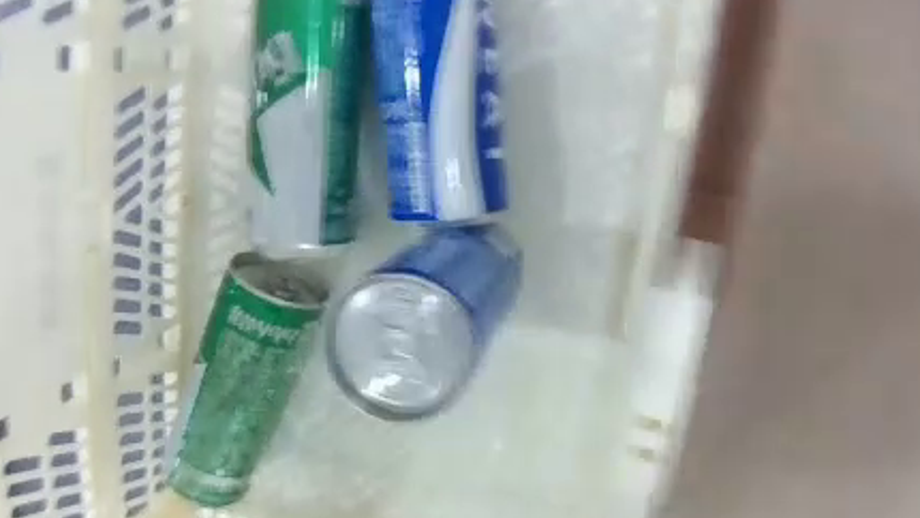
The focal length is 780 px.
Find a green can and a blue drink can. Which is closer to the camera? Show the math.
Green can: pixel (270, 302), depth ≈ 34.9 cm
Blue drink can: pixel (411, 330), depth ≈ 25.4 cm
Compare the depths: 25.4 < 34.9
Answer: blue drink can
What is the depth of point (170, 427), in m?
0.420
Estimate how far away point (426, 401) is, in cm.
25.9
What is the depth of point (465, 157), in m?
0.305
